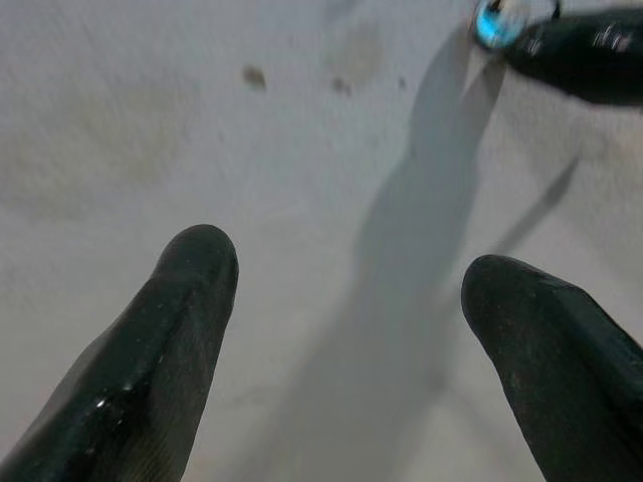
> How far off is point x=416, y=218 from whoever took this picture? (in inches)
8.2 inches
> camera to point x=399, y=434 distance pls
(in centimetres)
31.9 centimetres
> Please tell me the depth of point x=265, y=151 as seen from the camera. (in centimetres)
16.7 centimetres
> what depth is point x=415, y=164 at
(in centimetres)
19.0 centimetres
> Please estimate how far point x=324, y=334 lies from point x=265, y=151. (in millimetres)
117 millimetres
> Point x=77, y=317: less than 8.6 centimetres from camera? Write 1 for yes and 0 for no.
0
